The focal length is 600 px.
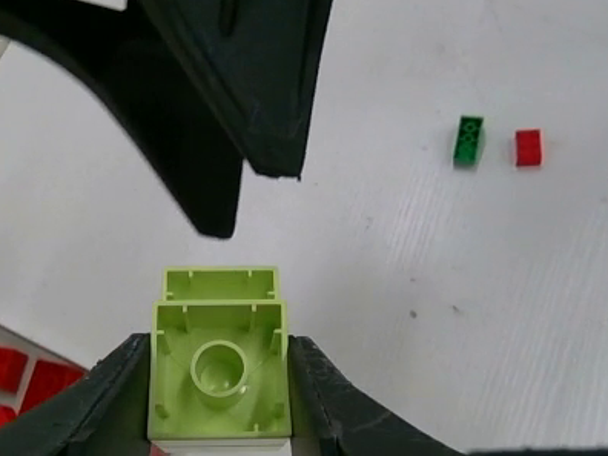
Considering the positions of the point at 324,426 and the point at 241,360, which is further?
the point at 241,360

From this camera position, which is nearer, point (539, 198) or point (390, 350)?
point (390, 350)

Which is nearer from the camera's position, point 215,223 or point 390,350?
point 215,223

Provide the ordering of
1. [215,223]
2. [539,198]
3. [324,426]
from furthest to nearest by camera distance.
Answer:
[539,198]
[215,223]
[324,426]

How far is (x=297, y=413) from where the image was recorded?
0.114 metres

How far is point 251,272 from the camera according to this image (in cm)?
15.9

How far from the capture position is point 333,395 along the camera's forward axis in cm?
10.0

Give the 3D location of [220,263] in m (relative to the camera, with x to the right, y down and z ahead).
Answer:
(-0.064, 0.027, 0.453)

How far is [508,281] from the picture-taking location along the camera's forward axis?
0.402m

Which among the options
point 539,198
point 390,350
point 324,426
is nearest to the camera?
point 324,426

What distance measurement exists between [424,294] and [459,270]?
2.8 centimetres

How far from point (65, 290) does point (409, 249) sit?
273 millimetres

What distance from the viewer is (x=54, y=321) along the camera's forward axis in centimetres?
46.1

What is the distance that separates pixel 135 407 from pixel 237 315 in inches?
1.41

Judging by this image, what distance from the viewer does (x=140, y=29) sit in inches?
8.09

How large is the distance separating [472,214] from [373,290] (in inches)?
3.38

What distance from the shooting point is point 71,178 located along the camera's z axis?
0.523m

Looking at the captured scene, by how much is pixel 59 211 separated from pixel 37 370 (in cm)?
15.3

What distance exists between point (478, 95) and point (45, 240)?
368 millimetres

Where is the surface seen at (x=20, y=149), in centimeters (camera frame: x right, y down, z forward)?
(-26.9, -7.5, 55.4)

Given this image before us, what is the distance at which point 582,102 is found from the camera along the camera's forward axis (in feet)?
1.475

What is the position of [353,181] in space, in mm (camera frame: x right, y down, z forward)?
(36, -34, 460)

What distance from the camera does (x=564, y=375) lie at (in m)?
0.369
